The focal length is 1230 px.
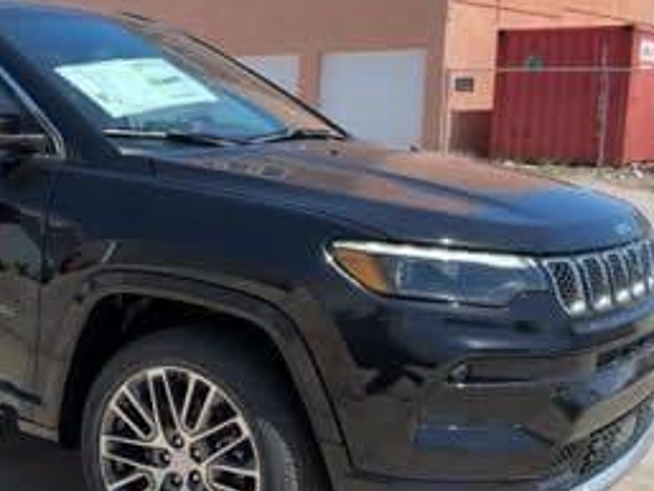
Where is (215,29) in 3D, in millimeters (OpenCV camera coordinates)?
(-2413, -4640, 26530)

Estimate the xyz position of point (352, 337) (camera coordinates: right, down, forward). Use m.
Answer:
(0.07, 0.24, 3.28)

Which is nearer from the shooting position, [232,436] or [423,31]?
[232,436]

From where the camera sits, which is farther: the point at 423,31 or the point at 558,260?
the point at 423,31

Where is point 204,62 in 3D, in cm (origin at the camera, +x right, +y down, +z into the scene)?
(-48, -72, 486)

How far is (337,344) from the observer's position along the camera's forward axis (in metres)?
3.30

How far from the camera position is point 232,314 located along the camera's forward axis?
3455mm

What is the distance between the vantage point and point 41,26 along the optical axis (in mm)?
4331

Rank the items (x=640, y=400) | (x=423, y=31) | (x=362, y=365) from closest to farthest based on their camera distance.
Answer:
(x=362, y=365)
(x=640, y=400)
(x=423, y=31)

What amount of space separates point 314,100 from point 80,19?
69.4 ft

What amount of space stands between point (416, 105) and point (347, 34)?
2088 millimetres

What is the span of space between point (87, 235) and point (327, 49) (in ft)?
71.8

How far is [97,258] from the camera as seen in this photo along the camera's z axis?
3.65m

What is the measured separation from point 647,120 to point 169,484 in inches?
842

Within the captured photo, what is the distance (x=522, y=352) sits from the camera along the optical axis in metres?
3.31

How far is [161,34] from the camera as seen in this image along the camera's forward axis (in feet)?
16.1

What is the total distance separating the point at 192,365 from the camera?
3531mm

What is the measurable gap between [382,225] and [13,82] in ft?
4.64

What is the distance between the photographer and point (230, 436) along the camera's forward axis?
11.6 feet

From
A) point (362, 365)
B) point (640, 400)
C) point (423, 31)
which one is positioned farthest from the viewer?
point (423, 31)

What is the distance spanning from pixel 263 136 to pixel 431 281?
1.24m

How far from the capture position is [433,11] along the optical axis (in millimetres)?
23788
